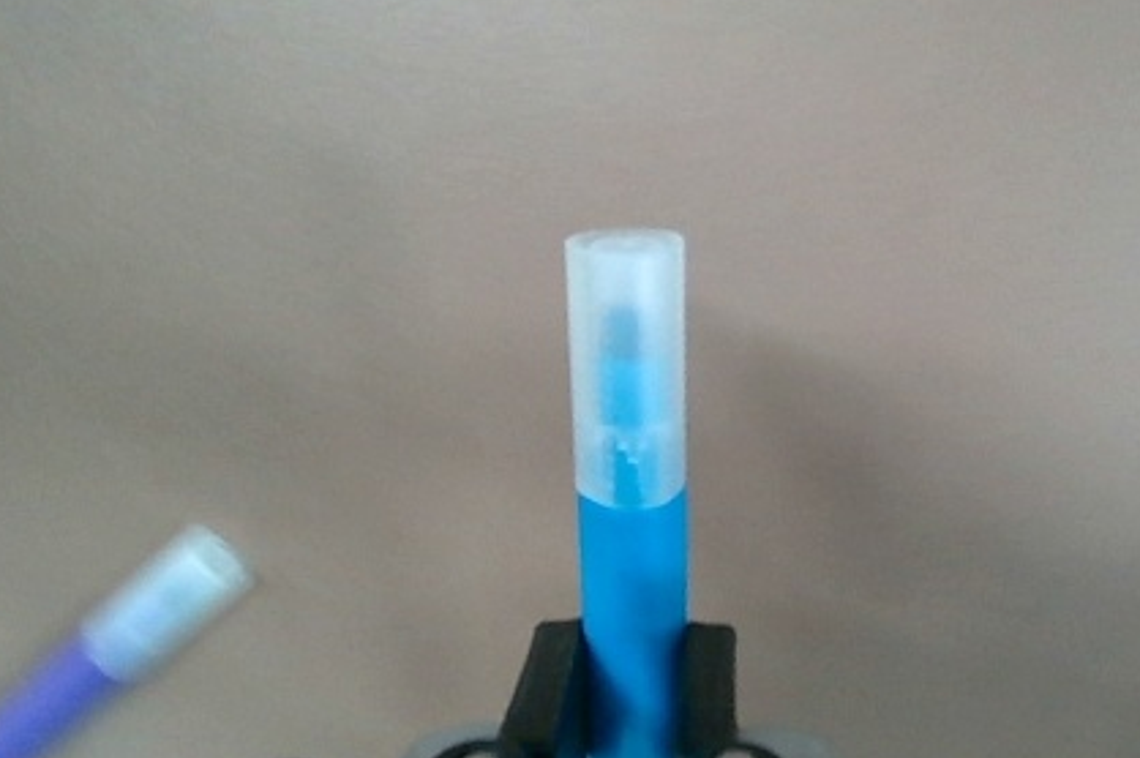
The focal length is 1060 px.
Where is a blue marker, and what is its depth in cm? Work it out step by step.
Location: (628, 276)
Endpoints: (580, 595), (684, 593)
Apparent span = sqrt((684 - 580)^2 + (595 - 593)^2) = 104 px
Real span: about 1.4 cm
Depth = focal length * real span / apparent span = 1060 * 1.4 / 104 = 14.3 cm
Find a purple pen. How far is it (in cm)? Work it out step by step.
Location: (197, 576)
Endpoints: (1, 699), (46, 750)
Apparent span = sqrt((46 - 1)^2 + (750 - 699)^2) = 68 px
Real span: about 1.6 cm
Depth = focal length * real span / apparent span = 1060 * 1.6 / 68 = 24.9 cm
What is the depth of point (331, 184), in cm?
23.9
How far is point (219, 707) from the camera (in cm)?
25.4
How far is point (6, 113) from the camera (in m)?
0.236
